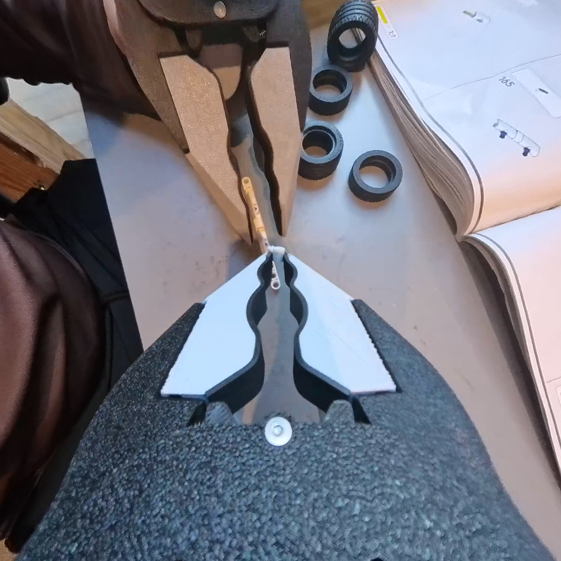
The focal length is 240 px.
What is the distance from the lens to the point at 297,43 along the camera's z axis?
0.128 m

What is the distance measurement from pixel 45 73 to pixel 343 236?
33.2 cm

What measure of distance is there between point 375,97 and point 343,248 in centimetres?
15.8

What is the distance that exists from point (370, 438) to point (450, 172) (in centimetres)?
21.3

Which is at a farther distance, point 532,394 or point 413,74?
point 413,74

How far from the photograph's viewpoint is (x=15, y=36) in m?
0.200

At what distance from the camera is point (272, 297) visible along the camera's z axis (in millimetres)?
196

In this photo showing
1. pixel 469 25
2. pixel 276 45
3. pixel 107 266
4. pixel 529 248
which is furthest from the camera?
pixel 107 266

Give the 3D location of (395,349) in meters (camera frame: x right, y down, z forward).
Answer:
(0.037, 0.022, 0.076)

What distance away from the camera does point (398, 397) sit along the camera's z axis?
63 mm

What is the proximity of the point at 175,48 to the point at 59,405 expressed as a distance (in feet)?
0.992

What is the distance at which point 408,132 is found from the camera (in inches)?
8.39

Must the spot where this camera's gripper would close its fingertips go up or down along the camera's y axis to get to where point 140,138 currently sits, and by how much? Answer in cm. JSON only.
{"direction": "up", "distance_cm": 12.3}

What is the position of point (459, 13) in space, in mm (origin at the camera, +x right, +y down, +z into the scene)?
(173, -258, 228)

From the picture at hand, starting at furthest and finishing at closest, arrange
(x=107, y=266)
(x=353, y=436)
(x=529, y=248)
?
(x=107, y=266) > (x=529, y=248) > (x=353, y=436)

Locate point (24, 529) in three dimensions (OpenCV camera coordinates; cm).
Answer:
(-24.6, 24.0, 22.7)

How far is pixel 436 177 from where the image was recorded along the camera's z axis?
0.657 ft

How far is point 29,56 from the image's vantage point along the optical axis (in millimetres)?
215

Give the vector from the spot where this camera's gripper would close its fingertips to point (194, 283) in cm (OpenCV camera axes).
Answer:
(-7.2, 1.7, 4.7)

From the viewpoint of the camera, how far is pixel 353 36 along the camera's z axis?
0.244 metres

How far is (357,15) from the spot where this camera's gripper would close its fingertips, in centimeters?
21.8

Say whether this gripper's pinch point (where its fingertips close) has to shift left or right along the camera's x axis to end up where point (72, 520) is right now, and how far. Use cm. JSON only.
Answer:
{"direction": "left", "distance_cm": 3.7}

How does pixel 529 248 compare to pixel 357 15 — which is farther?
pixel 357 15

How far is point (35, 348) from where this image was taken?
20.8cm

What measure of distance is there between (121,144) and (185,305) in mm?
171

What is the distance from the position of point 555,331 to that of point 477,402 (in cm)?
7.4

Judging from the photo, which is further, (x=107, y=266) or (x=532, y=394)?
(x=107, y=266)
